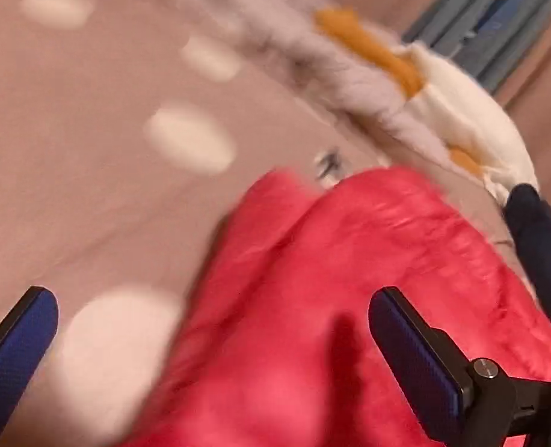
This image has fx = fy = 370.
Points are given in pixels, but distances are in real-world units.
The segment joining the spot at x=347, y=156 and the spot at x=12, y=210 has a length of 39 cm.
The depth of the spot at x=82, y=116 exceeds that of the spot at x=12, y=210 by 7 cm.
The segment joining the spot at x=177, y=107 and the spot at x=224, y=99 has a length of 7 cm.
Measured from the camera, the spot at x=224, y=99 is 33 cm away.
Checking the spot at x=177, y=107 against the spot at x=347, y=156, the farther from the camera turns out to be the spot at x=347, y=156.
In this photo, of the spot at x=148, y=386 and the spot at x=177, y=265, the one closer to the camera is the spot at x=148, y=386.
